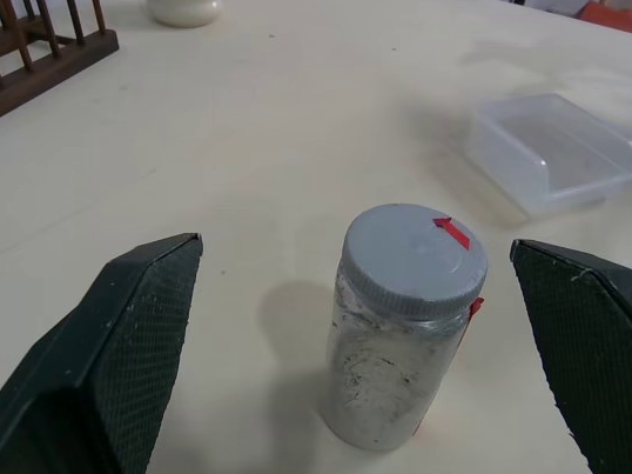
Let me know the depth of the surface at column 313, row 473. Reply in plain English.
Along the camera's viewing axis, the surface at column 313, row 473 is 20.5 centimetres out.

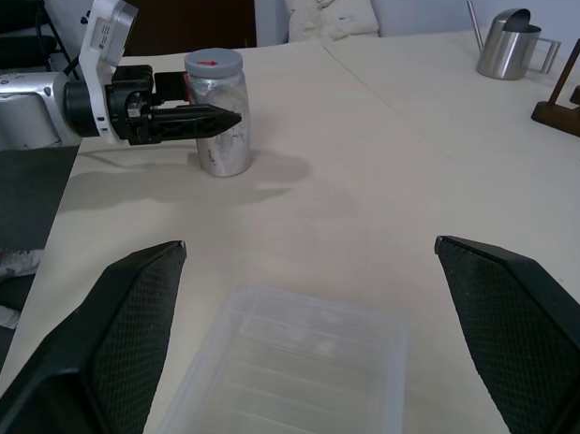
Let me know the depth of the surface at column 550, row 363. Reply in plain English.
Along the camera's viewing axis, the surface at column 550, row 363 is 6.1 centimetres out.

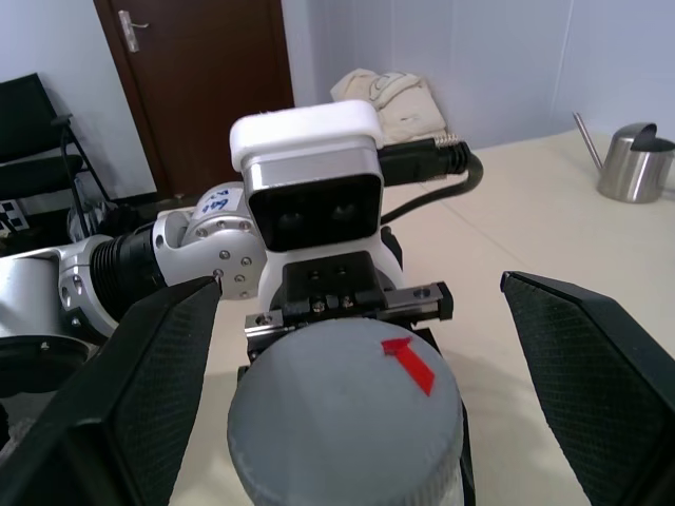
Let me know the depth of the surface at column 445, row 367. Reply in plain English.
Along the camera's viewing axis, the surface at column 445, row 367 is 8.9 centimetres out.

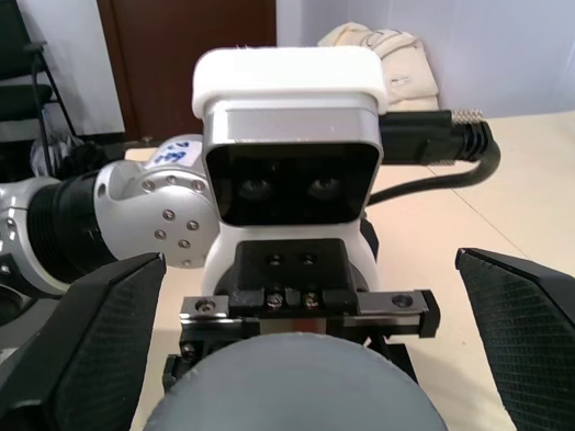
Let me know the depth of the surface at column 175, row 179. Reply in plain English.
Along the camera's viewing axis, the surface at column 175, row 179 is 19.7 centimetres out.

